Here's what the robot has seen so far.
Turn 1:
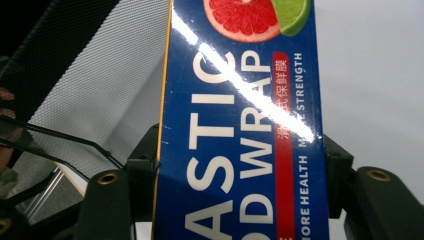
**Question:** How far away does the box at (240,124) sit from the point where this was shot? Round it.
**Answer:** Judging by eye, the box at (240,124) is 7 centimeters from the camera.

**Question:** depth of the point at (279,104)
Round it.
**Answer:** Judging by eye, the point at (279,104) is 7 centimeters from the camera.

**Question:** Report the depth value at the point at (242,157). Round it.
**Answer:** Along the camera's viewing axis, the point at (242,157) is 7 centimeters out.

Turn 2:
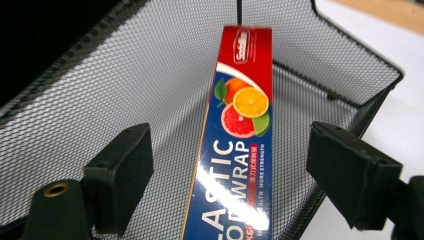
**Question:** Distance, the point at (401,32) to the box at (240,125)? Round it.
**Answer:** The distance from the point at (401,32) to the box at (240,125) is 28 centimeters.

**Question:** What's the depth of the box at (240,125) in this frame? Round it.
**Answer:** The camera sees the box at (240,125) at a depth of 16 centimeters.

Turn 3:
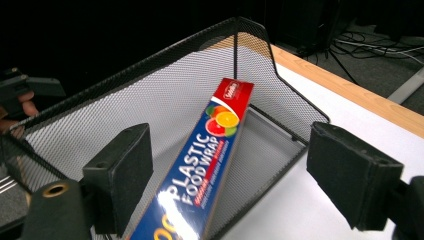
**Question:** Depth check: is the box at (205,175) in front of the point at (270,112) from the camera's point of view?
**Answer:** Yes

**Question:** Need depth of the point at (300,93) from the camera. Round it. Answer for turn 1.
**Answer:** From the lens, the point at (300,93) is about 7 centimeters away.

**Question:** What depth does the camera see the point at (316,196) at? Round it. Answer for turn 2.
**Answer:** The camera sees the point at (316,196) at a depth of 18 centimeters.

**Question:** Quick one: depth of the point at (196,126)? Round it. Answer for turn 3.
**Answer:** The point at (196,126) appears at a camera distance of 26 centimeters.

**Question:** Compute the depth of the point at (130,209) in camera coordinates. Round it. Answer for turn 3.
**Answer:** The distance between the lens and the point at (130,209) is 8 centimeters.

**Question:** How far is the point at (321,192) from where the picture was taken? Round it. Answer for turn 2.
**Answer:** Seen from the camera, the point at (321,192) lies at a depth of 17 centimeters.

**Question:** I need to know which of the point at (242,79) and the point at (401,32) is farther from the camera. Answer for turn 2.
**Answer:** Between the point at (242,79) and the point at (401,32), the greater distance from the camera belongs to the point at (401,32).

